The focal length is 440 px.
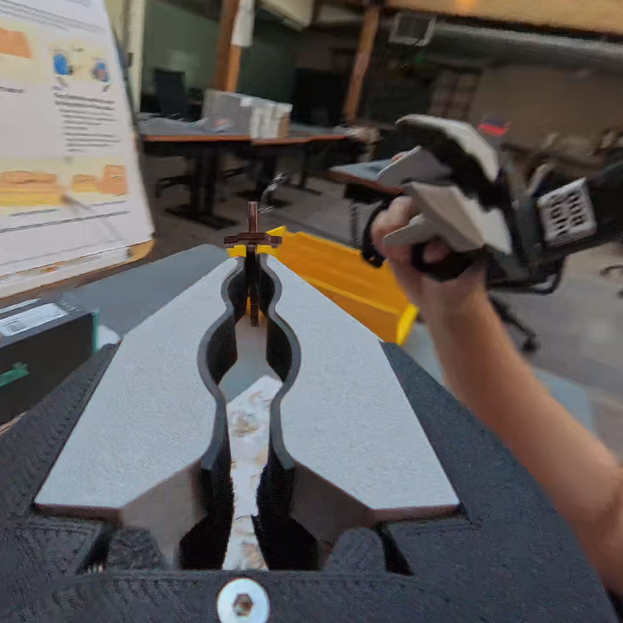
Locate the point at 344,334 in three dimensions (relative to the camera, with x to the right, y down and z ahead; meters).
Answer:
(0.006, 0.005, 0.100)

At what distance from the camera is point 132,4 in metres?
4.622

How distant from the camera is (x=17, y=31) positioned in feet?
1.217

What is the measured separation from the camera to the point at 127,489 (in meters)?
0.064

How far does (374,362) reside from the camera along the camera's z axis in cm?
9.3

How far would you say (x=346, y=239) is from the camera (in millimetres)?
3761

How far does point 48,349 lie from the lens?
0.288 meters

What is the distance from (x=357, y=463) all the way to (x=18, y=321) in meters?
0.293

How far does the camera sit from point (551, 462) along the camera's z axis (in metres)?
0.392

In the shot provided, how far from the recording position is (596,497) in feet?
1.288

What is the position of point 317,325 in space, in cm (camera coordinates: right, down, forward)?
(0.0, 0.3, 10.2)

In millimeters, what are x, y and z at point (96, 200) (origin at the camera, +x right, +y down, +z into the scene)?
(-243, -126, 465)

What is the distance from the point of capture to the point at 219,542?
353 millimetres
